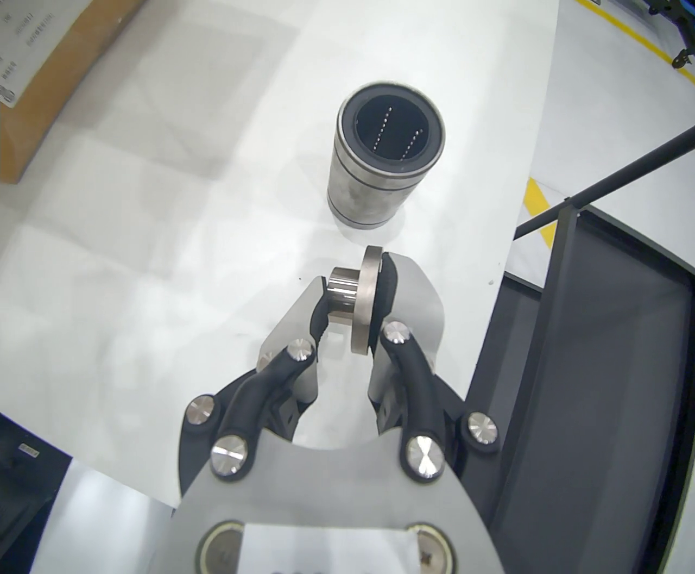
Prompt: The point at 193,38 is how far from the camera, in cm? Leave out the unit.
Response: 19.3

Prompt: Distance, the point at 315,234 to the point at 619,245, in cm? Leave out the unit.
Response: 62.4

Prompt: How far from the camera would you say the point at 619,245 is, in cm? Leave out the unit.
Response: 45.6

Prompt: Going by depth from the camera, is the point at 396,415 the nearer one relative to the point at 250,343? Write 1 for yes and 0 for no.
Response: 1

